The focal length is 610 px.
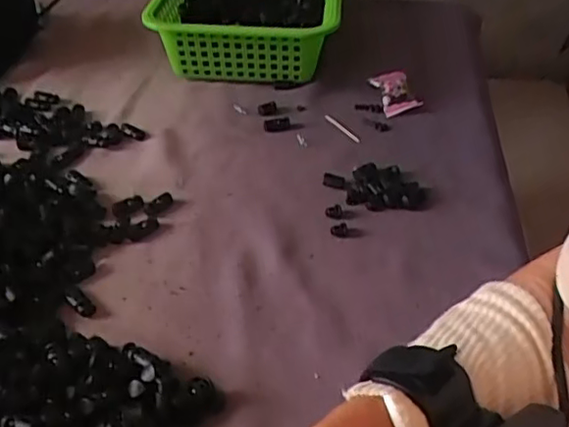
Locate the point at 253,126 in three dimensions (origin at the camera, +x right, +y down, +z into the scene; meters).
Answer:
(-0.033, -0.093, 0.658)

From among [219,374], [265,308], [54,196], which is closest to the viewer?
[219,374]

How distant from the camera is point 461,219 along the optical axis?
0.544 m

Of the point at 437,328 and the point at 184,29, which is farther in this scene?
the point at 184,29

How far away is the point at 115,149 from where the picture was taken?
0.621 meters

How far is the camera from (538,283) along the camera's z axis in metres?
0.331

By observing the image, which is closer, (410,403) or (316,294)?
(410,403)

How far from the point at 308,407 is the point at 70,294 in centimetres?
20.0

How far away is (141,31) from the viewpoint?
0.674 metres

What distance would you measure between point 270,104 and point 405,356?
44.3cm

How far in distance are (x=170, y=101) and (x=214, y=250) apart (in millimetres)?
246

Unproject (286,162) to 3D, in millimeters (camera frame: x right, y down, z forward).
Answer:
(2, -50, 601)

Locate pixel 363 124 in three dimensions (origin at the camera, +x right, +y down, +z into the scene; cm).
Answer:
(8.7, -9.8, 67.8)

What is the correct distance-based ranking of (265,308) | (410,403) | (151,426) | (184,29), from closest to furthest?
(410,403) → (151,426) → (265,308) → (184,29)

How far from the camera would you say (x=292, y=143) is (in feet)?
2.086

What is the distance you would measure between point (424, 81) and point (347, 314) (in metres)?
0.374

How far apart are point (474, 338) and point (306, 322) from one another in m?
0.163

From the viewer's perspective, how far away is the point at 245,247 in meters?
0.510

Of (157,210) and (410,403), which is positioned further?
(157,210)

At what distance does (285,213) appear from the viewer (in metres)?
0.544

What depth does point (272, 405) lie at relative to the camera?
0.390 metres

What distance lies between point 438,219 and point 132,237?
0.268m

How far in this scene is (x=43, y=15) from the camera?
2.832ft
